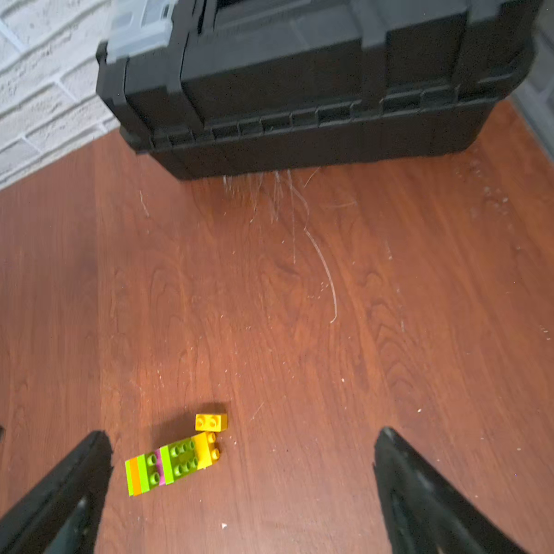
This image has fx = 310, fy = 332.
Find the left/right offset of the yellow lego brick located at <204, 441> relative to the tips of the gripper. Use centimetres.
From here, 4.6cm to the left.
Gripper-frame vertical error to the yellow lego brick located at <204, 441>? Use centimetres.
It's 22.8cm down.
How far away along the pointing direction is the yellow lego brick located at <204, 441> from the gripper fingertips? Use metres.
The yellow lego brick located at <204, 441>: 0.170m.
